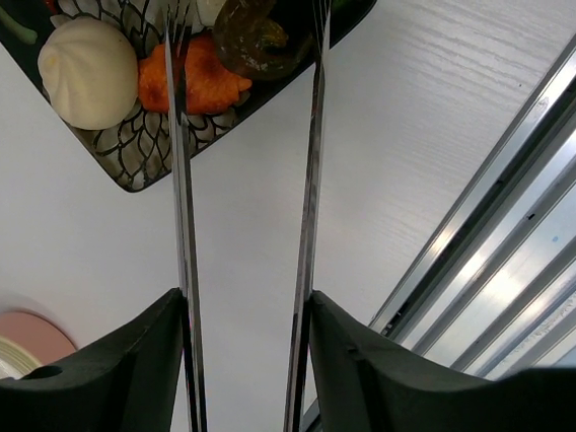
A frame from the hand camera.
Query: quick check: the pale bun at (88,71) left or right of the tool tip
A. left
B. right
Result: A
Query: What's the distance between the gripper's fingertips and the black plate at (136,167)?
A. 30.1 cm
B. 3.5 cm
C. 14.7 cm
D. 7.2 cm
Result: C
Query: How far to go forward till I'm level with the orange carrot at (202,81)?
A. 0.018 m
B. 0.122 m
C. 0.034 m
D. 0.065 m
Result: B
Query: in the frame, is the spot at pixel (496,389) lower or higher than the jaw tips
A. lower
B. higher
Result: A
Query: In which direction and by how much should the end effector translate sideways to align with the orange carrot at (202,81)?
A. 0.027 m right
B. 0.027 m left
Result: B
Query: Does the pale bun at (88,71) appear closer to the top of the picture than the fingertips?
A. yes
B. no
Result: A
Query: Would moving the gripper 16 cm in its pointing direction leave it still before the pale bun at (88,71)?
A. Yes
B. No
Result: B
